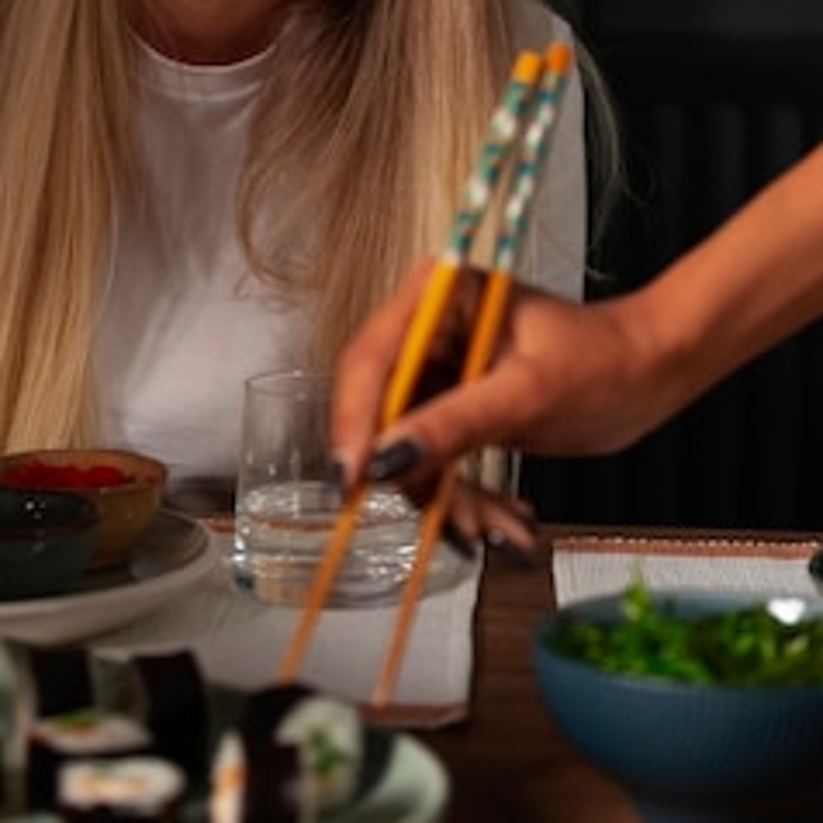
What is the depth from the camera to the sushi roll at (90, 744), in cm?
110.0
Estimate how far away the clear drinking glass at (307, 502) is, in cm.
156.0
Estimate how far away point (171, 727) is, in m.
1.126
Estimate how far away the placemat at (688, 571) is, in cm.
164.8
